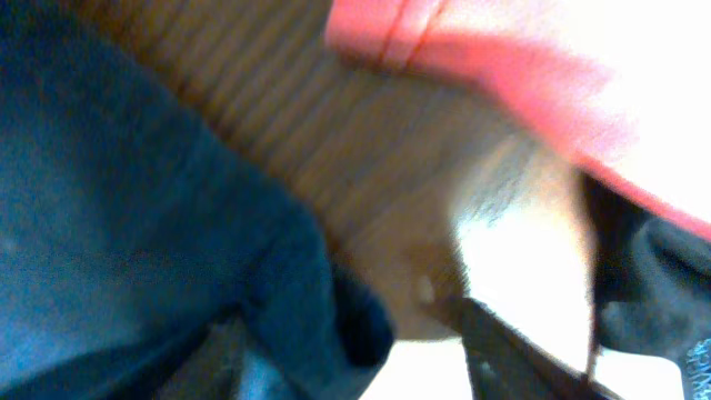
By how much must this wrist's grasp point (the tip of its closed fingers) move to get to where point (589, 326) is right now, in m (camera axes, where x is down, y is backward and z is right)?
(0.000, -0.003, 0.065)

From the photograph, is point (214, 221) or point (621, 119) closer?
point (621, 119)

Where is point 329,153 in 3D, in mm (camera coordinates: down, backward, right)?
(-11, -87, -5)

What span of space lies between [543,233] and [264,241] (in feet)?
0.23

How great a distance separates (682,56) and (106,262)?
0.13m

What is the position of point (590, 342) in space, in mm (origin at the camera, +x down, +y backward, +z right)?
(40, -99, 66)

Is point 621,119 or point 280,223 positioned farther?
point 280,223

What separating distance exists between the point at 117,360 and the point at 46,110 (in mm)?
66

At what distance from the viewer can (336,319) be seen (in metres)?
0.09

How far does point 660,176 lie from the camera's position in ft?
0.22

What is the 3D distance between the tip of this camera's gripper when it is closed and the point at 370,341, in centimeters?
0.7

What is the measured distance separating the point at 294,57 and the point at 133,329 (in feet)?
0.27

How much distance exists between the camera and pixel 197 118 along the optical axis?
0.08 m

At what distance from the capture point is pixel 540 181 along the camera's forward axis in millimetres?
88

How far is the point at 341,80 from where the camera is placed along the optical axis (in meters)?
0.08

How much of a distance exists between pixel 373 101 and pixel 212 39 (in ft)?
0.13

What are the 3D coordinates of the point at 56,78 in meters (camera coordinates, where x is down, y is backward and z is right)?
(-0.027, -0.080, -0.066)

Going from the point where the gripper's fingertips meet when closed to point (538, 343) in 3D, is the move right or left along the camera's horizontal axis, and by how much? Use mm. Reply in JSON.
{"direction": "right", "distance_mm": 52}

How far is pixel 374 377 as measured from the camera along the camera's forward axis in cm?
10.1

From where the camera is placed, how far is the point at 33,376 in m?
0.10

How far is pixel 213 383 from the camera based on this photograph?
0.224 feet

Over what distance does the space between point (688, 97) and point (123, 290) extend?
0.425ft

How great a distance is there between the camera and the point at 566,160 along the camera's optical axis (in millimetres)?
87
